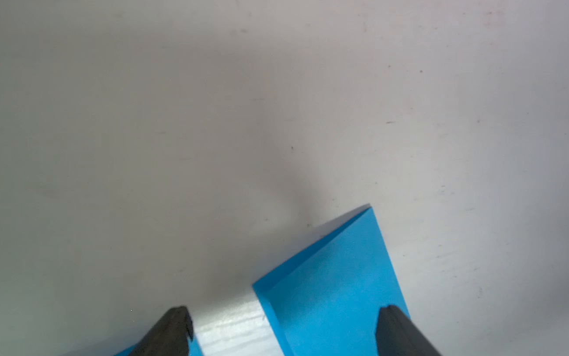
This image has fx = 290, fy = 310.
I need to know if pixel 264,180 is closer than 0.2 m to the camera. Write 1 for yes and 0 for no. 1
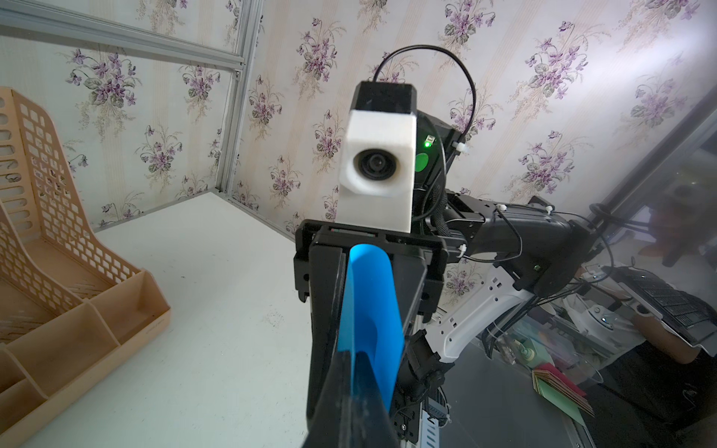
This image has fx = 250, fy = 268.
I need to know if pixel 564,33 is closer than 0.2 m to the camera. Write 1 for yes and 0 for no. 0
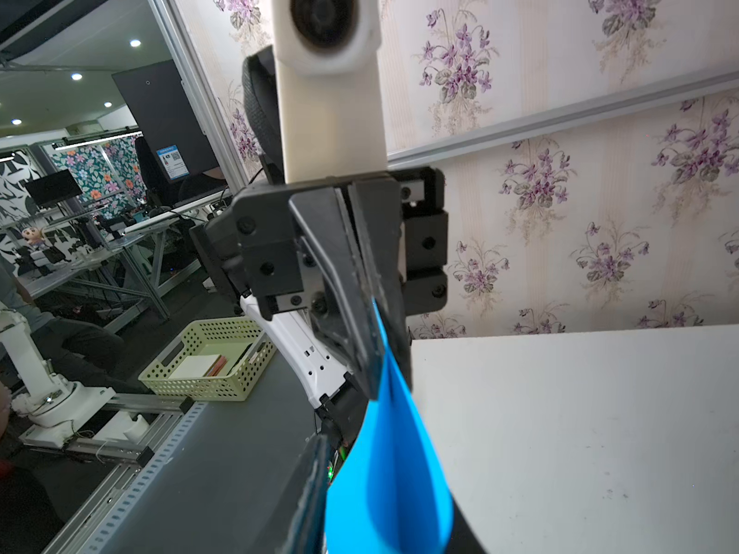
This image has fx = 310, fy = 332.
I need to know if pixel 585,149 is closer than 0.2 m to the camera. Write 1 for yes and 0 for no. 0
